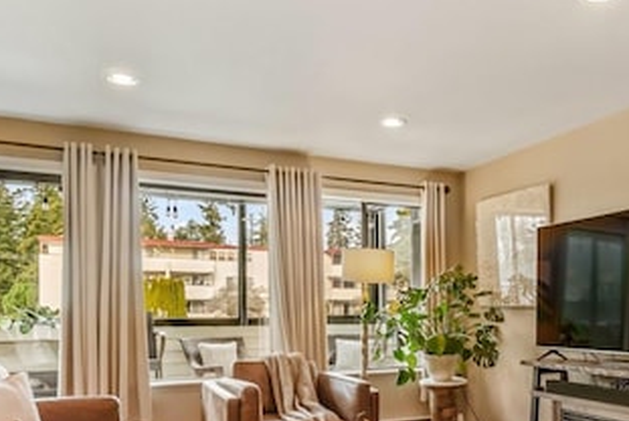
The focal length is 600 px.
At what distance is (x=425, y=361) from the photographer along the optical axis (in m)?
4.59

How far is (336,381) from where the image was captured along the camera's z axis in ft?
13.4

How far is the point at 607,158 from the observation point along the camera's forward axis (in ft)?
12.6

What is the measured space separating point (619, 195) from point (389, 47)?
6.12 ft

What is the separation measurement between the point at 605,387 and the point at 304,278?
96.2 inches

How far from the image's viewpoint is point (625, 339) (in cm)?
315

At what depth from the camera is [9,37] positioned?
3185 millimetres

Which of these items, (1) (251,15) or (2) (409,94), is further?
(2) (409,94)

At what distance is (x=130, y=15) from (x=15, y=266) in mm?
2441

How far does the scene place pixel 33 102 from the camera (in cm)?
411

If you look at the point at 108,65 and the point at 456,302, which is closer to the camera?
the point at 108,65

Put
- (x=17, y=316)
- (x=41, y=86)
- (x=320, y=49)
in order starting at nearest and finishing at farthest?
1. (x=320, y=49)
2. (x=41, y=86)
3. (x=17, y=316)

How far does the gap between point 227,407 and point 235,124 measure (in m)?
1.94

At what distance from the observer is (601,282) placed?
3381mm

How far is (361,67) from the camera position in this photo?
3313 mm

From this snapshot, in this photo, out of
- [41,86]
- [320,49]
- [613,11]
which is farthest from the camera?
[41,86]

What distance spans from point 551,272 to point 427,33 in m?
1.90

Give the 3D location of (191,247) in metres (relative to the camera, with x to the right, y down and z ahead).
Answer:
(-0.94, 0.32, 4.94)

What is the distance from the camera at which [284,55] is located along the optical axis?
322 cm

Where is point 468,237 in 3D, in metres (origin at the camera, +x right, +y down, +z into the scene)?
(1.40, 0.25, 5.31)

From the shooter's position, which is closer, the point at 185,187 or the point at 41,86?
the point at 41,86

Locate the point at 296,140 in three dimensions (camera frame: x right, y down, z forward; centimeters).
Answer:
(-11, -50, 474)

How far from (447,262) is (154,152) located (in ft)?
8.37
